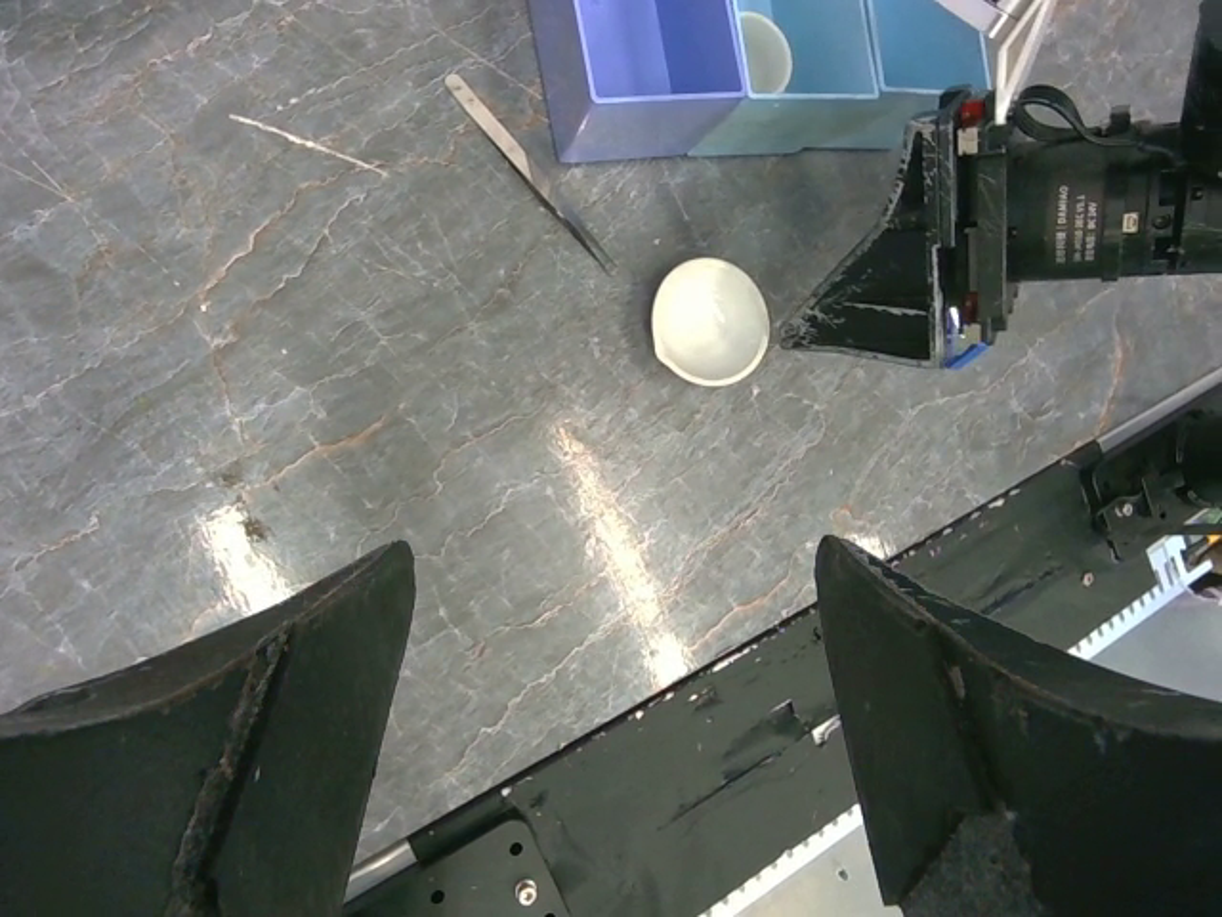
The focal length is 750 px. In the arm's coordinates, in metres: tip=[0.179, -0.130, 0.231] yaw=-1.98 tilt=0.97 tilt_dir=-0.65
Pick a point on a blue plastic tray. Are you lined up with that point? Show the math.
Blue plastic tray: pixel (631, 125)
Spot straight below the gripper: (468, 525)
Error right in the image: about 0.068 m
Error up in the image: about 0.185 m
Image right, in the arm's axes = (cos(yaw), sin(yaw)) = (cos(-1.98), sin(-1.98)) = (-0.398, -0.917)
Image up, in the arm's axes = (-sin(yaw), cos(yaw)) = (0.917, -0.398)
Move = error right * image right + error up * image up = 0.068 * (-0.398, -0.917) + 0.185 * (0.917, -0.398) = (0.143, -0.136) m
Goal = tip + move = (0.179, -0.130) + (0.143, -0.136) = (0.322, -0.266) m
Distance to move = sqrt(0.143^2 + (-0.136)^2) = 0.197 m
Lined up (within 0.02 m)? 0.197 >= 0.02, so no
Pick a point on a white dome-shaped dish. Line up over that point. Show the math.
White dome-shaped dish: pixel (713, 321)
Spot straight below the gripper: (468, 525)
Error right in the image: about 0.124 m
Error up in the image: about 0.104 m
Image right, in the arm's axes = (cos(yaw), sin(yaw)) = (cos(-1.98), sin(-1.98)) = (-0.398, -0.917)
Image up, in the arm's axes = (-sin(yaw), cos(yaw)) = (0.917, -0.398)
Move = error right * image right + error up * image up = 0.124 * (-0.398, -0.917) + 0.104 * (0.917, -0.398) = (0.046, -0.155) m
Goal = tip + move = (0.179, -0.130) + (0.046, -0.155) = (0.225, -0.285) m
Distance to move = sqrt(0.046^2 + (-0.155)^2) = 0.162 m
Lined up to begin with (within 0.02 m)? 0.162 >= 0.02, so no
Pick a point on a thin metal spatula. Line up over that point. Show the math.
Thin metal spatula: pixel (529, 169)
Spot straight below the gripper: (468, 525)
Error right in the image: about 0.029 m
Error up in the image: about 0.178 m
Image right, in the arm's axes = (cos(yaw), sin(yaw)) = (cos(-1.98), sin(-1.98)) = (-0.398, -0.917)
Image up, in the arm's axes = (-sin(yaw), cos(yaw)) = (0.917, -0.398)
Move = error right * image right + error up * image up = 0.029 * (-0.398, -0.917) + 0.178 * (0.917, -0.398) = (0.152, -0.097) m
Goal = tip + move = (0.179, -0.130) + (0.152, -0.097) = (0.331, -0.227) m
Distance to move = sqrt(0.152^2 + (-0.097)^2) = 0.180 m
Lined up to begin with (within 0.02 m)? 0.180 >= 0.02, so no
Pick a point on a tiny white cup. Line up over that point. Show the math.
Tiny white cup: pixel (766, 50)
Spot straight below the gripper: (468, 525)
Error right in the image: about 0.143 m
Error up in the image: about 0.240 m
Image right, in the arm's axes = (cos(yaw), sin(yaw)) = (cos(-1.98), sin(-1.98)) = (-0.398, -0.917)
Image up, in the arm's axes = (-sin(yaw), cos(yaw)) = (0.917, -0.398)
Move = error right * image right + error up * image up = 0.143 * (-0.398, -0.917) + 0.240 * (0.917, -0.398) = (0.163, -0.227) m
Goal = tip + move = (0.179, -0.130) + (0.163, -0.227) = (0.342, -0.357) m
Distance to move = sqrt(0.163^2 + (-0.227)^2) = 0.279 m
Lined up to begin with (within 0.02 m)? 0.279 >= 0.02, so no
